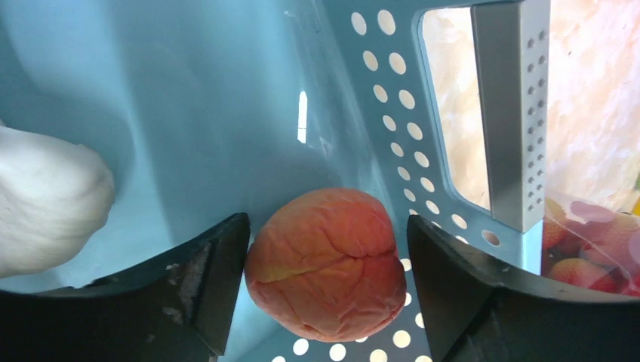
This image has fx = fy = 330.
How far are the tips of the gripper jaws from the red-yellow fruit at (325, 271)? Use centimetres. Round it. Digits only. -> 4
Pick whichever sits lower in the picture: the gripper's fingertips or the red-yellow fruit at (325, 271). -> the red-yellow fruit at (325, 271)
